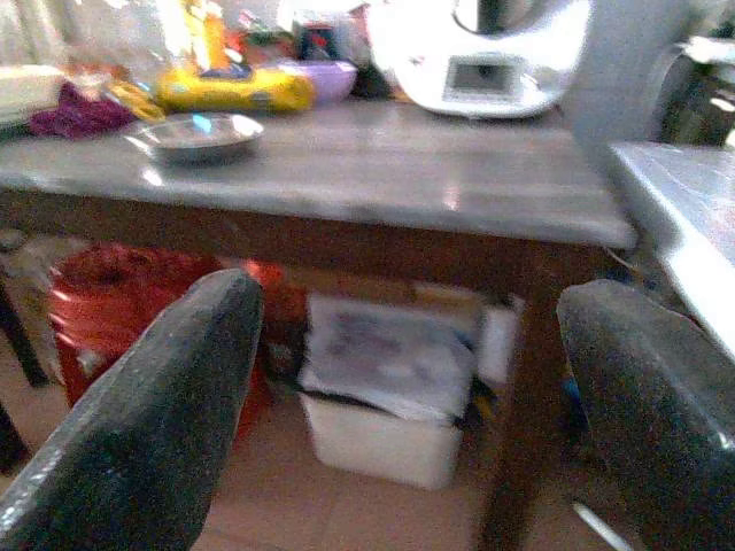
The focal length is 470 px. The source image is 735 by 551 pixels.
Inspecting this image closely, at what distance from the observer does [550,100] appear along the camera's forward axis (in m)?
0.706

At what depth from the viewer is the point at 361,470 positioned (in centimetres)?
100.9

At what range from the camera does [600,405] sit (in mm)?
83

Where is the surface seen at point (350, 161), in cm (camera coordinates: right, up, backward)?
(-2.1, 12.8, -55.3)

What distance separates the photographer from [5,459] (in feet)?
3.288

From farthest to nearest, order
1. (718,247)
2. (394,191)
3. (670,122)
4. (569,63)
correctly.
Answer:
(670,122) > (569,63) > (394,191) > (718,247)

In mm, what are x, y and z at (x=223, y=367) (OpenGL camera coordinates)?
(-24, -17, -78)

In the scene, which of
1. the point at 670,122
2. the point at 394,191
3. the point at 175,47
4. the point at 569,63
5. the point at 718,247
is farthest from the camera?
the point at 175,47

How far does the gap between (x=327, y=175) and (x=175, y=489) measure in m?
0.466

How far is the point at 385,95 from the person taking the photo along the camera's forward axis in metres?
0.952

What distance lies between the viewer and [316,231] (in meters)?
0.471

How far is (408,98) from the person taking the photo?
0.931m

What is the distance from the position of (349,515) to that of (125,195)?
75.0 cm

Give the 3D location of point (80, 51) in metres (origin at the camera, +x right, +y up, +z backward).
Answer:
(-0.719, 0.543, -1.155)

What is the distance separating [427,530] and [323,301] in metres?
0.518

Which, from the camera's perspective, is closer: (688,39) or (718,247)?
(718,247)

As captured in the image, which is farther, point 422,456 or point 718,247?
point 422,456

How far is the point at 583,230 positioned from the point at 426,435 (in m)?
0.600

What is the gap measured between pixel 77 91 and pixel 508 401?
0.763 m

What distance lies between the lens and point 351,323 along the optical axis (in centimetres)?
102.0

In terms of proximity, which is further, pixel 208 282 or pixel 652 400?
pixel 208 282

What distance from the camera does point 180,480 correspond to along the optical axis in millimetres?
64

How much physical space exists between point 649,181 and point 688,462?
54.7 centimetres
